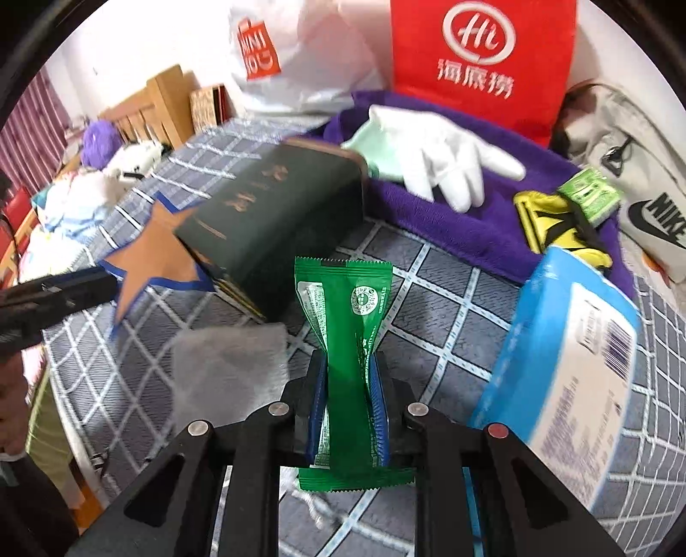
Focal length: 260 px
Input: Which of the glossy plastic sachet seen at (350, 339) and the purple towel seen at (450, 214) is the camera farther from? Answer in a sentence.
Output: The purple towel sits farther back.
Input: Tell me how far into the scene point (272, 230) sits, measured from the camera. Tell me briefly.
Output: Approximately 0.133 m.
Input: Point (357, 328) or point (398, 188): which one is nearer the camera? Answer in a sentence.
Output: Point (357, 328) is nearer the lens.
